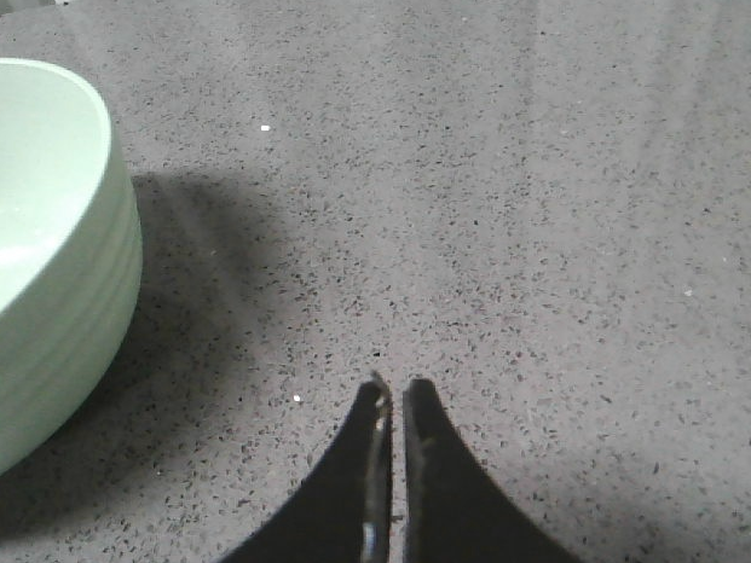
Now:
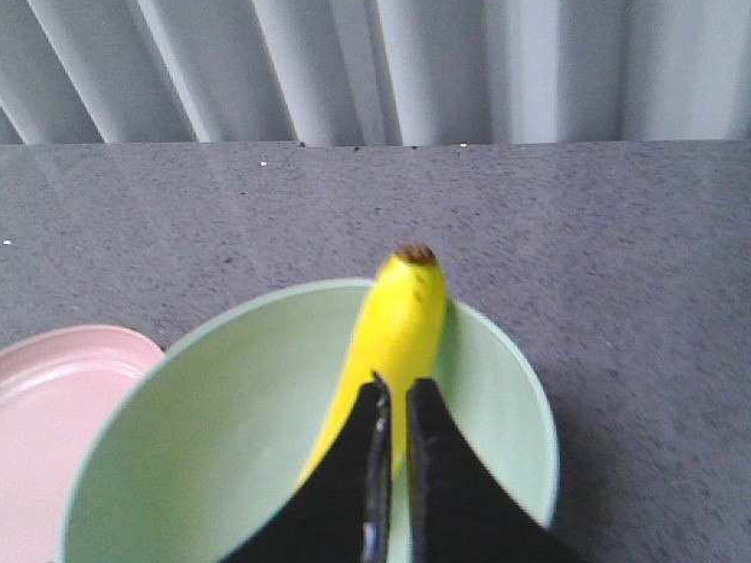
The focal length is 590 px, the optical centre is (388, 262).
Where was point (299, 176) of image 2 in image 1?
out of view
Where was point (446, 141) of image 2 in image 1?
out of view
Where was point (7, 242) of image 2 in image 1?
out of view
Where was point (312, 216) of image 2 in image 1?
out of view
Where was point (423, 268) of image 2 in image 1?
out of view
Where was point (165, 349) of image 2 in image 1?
out of view
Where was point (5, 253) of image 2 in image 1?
out of view
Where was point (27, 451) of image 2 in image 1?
out of view
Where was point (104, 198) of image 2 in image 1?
out of view
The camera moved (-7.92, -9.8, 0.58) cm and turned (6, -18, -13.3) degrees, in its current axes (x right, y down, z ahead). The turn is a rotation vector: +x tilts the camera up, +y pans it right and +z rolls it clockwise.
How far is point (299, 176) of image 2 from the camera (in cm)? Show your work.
In image 1: out of view, so can't triangulate
Depth by eye ≈ 61.6 cm
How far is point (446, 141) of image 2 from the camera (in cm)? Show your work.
In image 1: out of view, so can't triangulate
Depth by eye ≈ 63.8 cm
